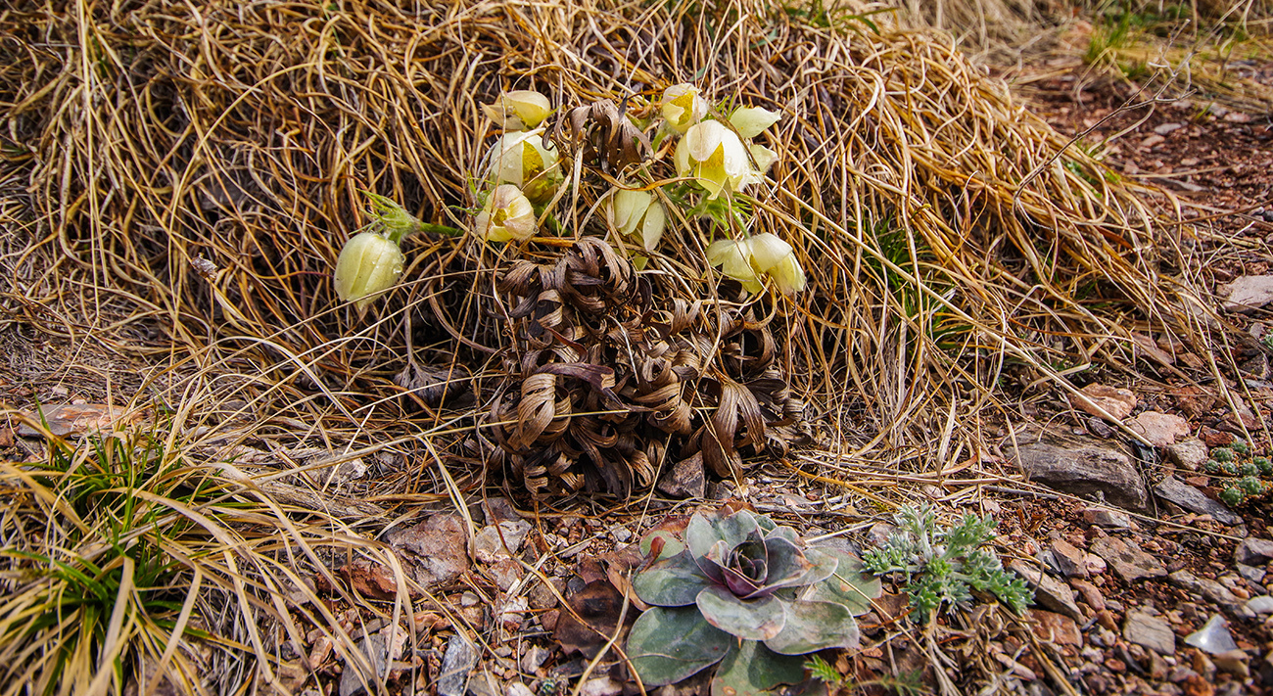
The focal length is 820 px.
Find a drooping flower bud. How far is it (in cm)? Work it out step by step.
Pixel: (367, 268)
Endpoints: (344, 301), (387, 238)
Apparent size = sqrt((387 - 344)^2 + (301 - 238)^2) = 76 px
Real size: about 4.2 cm
Depth = focal length * real size / apparent size = 820 * 4.2 / 76 = 45.3 cm
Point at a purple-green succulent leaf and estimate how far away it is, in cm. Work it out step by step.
Pixel: (675, 645)
Endpoints: (627, 650), (734, 639)
Apparent size = sqrt((734 - 627)^2 + (650 - 639)^2) = 108 px
Real size: about 4.6 cm
Depth = focal length * real size / apparent size = 820 * 4.6 / 108 = 34.9 cm
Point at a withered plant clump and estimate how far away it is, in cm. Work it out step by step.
Pixel: (631, 379)
Endpoints: (508, 356), (801, 410)
Apparent size = sqrt((801 - 508)^2 + (410 - 356)^2) = 298 px
Real size: about 15.1 cm
Depth = focal length * real size / apparent size = 820 * 15.1 / 298 = 41.6 cm
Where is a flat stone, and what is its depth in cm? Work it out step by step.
Pixel: (1083, 470)
Endpoints: (1017, 449), (1147, 492)
Apparent size = sqrt((1147 - 1017)^2 + (492 - 449)^2) = 137 px
Real size: about 7.1 cm
Depth = focal length * real size / apparent size = 820 * 7.1 / 137 = 42.5 cm
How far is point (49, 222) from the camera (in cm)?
54.4
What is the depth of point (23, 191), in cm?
56.0
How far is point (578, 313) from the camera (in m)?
0.41
